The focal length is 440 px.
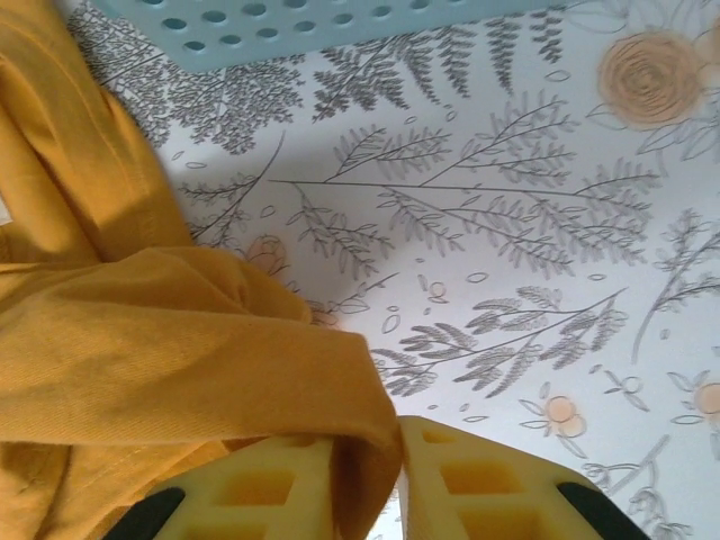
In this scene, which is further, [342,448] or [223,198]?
[223,198]

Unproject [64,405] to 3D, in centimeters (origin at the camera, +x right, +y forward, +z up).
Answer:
(-6.1, 8.8, -2.8)

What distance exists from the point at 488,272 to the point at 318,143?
3.52 inches

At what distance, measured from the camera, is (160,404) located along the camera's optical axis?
0.084 metres

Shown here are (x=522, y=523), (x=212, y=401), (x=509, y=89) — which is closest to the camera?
(x=522, y=523)

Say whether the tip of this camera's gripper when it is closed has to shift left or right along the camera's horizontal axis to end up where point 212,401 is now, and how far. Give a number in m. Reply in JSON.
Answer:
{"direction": "left", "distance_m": 0.029}

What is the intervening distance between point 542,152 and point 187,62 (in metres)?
0.152

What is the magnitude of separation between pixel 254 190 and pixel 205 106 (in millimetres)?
45

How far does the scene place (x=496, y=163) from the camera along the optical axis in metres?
0.180

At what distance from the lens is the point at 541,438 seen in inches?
6.80

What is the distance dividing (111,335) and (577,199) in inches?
6.64

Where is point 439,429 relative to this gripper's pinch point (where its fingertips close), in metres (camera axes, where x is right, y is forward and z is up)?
(0.013, -0.010, 0.005)

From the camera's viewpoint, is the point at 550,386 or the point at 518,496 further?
the point at 550,386

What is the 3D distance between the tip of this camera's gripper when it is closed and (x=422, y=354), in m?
0.088

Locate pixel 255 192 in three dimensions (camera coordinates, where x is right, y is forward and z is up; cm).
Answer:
(-4.6, 18.8, 3.3)

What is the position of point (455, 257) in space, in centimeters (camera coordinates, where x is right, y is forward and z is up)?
(3.7, 18.0, 0.5)

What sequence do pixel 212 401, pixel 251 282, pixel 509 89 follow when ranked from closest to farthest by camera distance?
pixel 212 401, pixel 251 282, pixel 509 89

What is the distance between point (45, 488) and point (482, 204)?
0.625 feet

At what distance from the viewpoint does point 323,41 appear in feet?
0.591

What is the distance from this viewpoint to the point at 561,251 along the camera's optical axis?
0.577 feet

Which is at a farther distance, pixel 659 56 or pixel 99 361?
pixel 659 56

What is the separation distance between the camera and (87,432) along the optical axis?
0.279ft

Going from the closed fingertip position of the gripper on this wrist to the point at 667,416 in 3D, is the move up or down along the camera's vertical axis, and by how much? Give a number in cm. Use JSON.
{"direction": "down", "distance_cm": 2.2}

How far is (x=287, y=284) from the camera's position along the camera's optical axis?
185 millimetres

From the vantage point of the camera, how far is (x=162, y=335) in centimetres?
9.0

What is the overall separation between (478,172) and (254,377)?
0.438ft

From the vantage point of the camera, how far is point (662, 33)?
0.582ft
